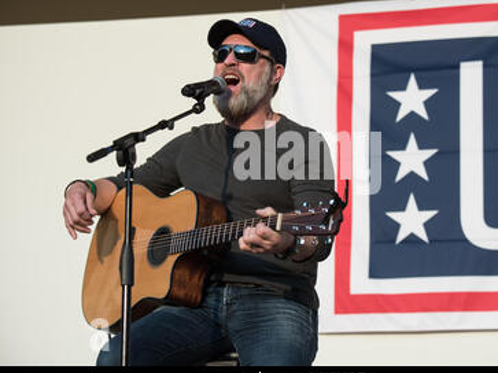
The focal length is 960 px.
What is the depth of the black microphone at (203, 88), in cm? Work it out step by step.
Edges: (181, 94), (226, 83)
Actual size across the view ≈ 16.9 cm
Apparent size = sqrt((226 - 181)^2 + (94 - 83)^2) = 46 px
Depth = focal length * actual size / apparent size = 960 * 16.9 / 46 = 352.7 cm
